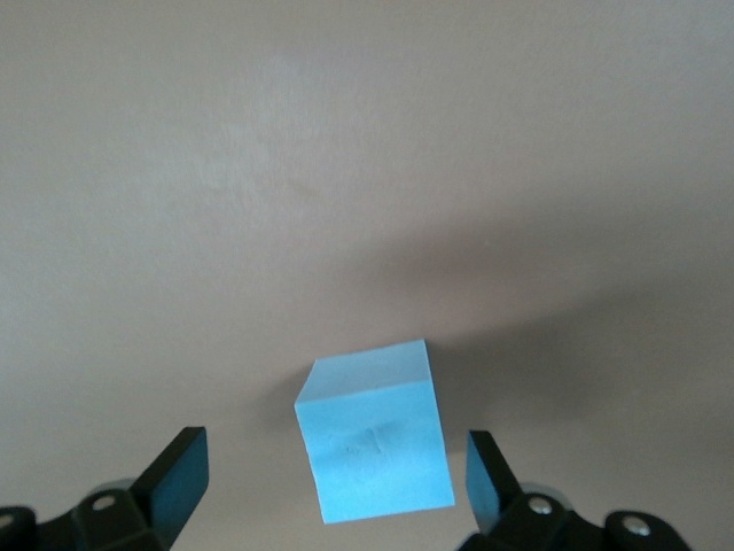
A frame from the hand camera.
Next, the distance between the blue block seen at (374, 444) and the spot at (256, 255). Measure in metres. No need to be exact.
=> The distance is about 0.12 m.
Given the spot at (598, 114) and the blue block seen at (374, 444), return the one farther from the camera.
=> Probably the spot at (598, 114).
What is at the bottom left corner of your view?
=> A black gripper finger
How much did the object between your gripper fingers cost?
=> I can't tell its price from a photo.
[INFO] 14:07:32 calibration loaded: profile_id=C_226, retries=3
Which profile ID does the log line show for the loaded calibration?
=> C_226
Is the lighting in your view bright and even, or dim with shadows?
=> Dim, with soft shadows
